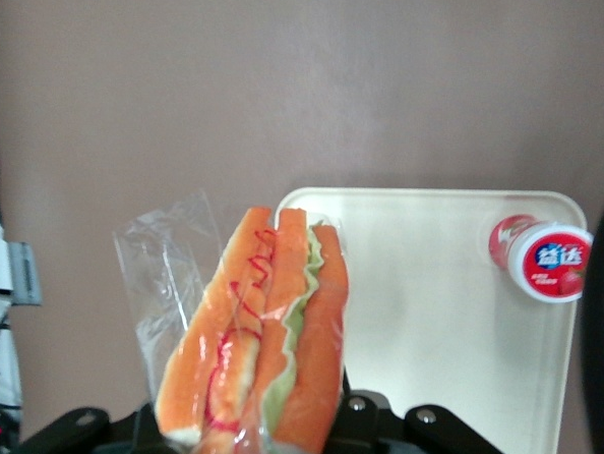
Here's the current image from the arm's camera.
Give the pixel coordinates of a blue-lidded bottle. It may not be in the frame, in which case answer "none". none
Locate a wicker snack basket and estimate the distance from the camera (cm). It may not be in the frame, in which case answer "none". none
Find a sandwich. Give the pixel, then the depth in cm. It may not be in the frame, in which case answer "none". 264,335, 11cm
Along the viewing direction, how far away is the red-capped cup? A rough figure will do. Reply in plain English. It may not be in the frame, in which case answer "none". I'd say 27cm.
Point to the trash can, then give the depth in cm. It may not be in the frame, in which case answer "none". none
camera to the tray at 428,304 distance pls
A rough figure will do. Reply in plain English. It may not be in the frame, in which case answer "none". About 36cm from the camera.
